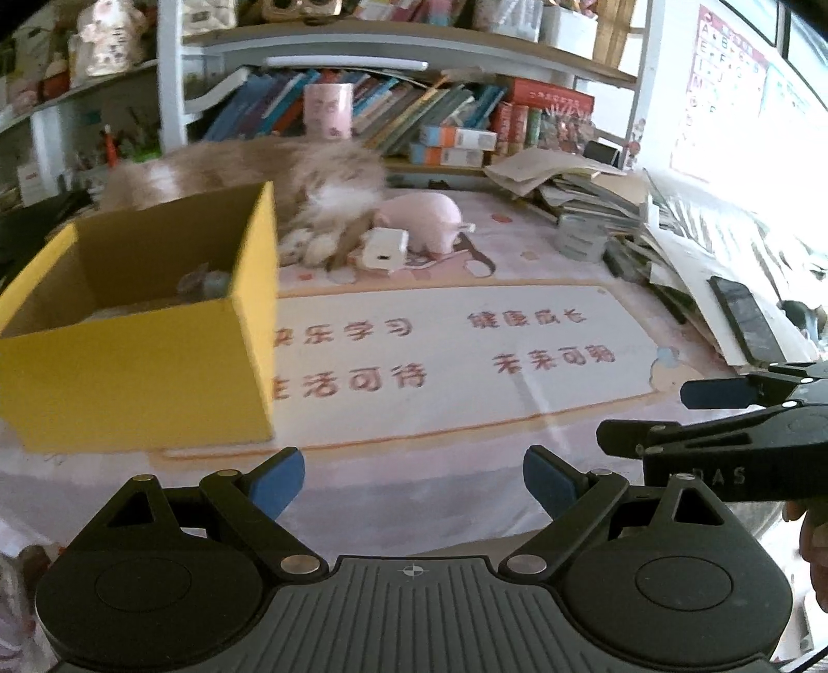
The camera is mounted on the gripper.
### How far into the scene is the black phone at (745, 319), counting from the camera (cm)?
36.5 cm

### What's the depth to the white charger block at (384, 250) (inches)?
15.9 in

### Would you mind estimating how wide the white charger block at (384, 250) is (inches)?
1.9 in

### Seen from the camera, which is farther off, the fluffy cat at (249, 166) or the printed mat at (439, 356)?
the fluffy cat

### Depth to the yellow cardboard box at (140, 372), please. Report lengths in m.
0.185 m

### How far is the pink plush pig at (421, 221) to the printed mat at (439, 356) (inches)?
7.6 in

